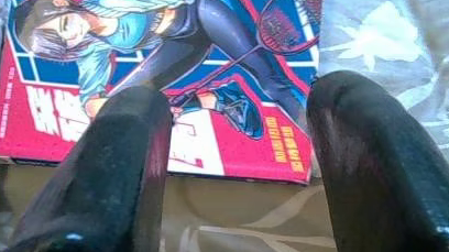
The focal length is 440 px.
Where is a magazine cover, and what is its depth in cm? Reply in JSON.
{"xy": [212, 26], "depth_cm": 27.4}
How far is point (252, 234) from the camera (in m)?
0.283
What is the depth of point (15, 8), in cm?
28.9
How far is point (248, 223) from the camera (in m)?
0.280
